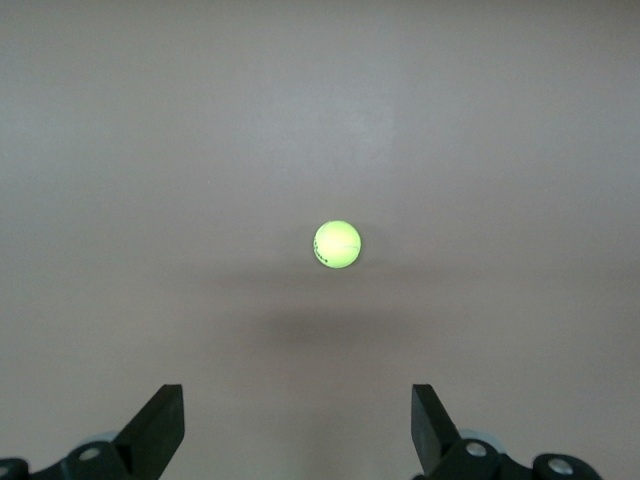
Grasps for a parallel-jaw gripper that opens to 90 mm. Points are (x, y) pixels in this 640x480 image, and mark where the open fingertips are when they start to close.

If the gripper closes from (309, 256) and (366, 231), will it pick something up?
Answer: Yes

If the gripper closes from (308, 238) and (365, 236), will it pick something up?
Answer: Yes

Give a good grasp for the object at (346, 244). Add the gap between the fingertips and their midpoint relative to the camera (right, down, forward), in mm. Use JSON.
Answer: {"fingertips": [[307, 243], [366, 243]], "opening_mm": 83, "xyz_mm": [20, -1, 546]}

